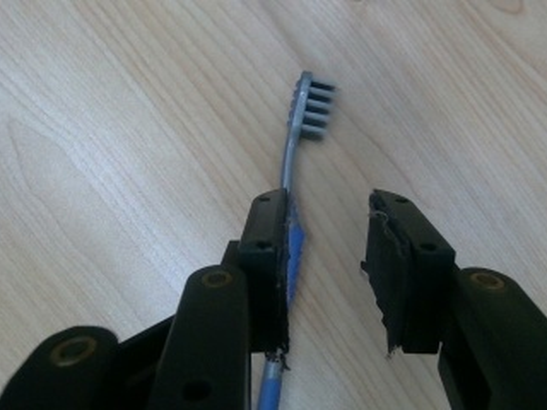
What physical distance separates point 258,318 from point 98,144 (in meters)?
0.128

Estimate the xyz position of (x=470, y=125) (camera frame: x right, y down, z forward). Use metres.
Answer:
(0.095, -0.038, 0.174)

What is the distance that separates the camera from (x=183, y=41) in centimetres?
16.9

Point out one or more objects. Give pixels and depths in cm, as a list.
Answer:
- blue toothbrush (289, 156): 16.5 cm

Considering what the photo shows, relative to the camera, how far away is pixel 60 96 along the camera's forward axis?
16.9cm

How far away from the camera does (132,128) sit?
0.558 ft

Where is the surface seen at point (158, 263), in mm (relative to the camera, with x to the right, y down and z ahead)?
(-52, 27, 172)

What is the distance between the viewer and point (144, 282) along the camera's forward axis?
172mm

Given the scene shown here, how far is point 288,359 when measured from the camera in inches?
6.88

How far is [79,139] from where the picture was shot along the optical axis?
17.0cm

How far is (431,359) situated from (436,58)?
0.475ft

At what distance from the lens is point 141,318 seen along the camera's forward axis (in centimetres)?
17.2

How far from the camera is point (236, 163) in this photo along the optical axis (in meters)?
0.171

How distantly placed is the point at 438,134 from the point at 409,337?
4.87 inches

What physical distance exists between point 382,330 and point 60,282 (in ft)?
0.492
